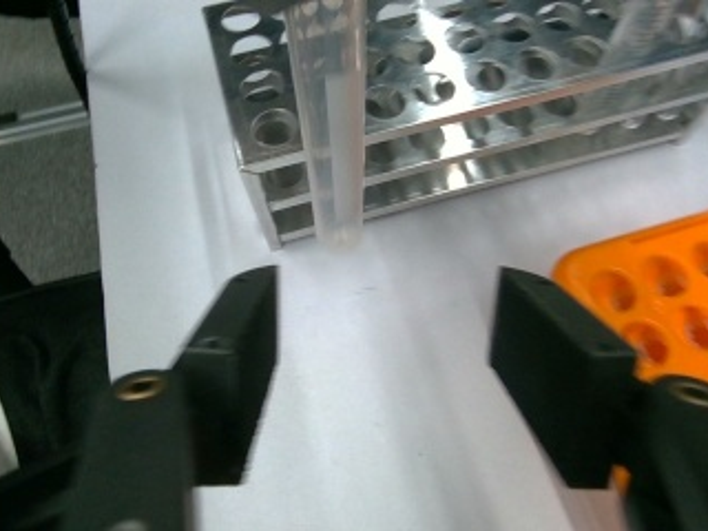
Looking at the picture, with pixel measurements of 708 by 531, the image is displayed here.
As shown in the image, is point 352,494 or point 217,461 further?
point 352,494

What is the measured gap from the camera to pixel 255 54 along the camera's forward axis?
0.21 meters

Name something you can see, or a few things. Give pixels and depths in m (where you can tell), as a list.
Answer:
- metal rack (487, 89): 0.206 m
- tube (330, 122)

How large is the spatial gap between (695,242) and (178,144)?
0.27 metres

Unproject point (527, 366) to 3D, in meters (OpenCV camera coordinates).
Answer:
(0.032, 0.018, 0.089)

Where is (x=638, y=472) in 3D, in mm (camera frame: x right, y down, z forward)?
(38, 28, 66)

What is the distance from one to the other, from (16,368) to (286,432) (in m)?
0.24

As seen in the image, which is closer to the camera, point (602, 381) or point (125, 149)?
point (602, 381)

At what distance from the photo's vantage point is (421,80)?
8.17 inches

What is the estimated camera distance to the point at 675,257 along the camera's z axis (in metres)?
0.20

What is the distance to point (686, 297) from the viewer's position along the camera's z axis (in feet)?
0.62

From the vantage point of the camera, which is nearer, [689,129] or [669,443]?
[669,443]

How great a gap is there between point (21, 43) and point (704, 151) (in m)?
1.60

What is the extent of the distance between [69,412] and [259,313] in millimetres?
307

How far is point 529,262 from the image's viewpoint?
0.25 metres

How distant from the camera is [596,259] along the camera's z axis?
19.6cm

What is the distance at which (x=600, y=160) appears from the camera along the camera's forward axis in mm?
277

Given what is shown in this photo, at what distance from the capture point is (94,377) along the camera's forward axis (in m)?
0.33
